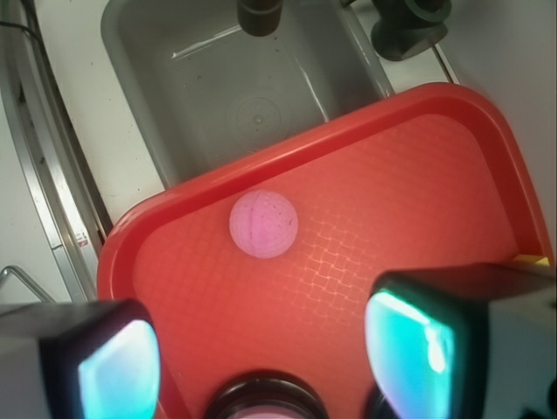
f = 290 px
Check which of the ball at pixel (263, 224) and pixel (469, 252) is farther from the camera.
Pixel (469, 252).
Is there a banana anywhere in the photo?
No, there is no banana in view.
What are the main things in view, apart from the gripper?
Pink ball, red tray, grey basin, black objects
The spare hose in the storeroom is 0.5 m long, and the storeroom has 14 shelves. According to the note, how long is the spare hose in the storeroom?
The spare hose is 0.5 m long.
dist the ball at pixel (263, 224) to pixel (260, 297)? No need to be exact.
6 cm.
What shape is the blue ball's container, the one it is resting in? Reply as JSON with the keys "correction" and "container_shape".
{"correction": "The ball is pink, not blue.", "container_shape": "a tray with straight sides and rounded corners"}
How far is pixel (429, 256) to pixel (293, 292)? No need to be exact.
10 cm.
